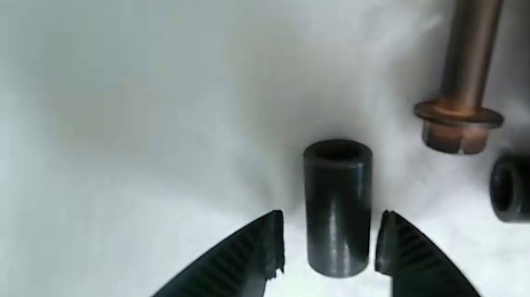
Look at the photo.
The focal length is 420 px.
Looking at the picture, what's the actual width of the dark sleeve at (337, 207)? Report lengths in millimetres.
roughly 19 millimetres
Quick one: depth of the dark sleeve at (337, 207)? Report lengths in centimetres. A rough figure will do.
The dark sleeve at (337, 207) sits about 12 centimetres away.
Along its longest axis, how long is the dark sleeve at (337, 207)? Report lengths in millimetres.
My estimate is 42 millimetres.
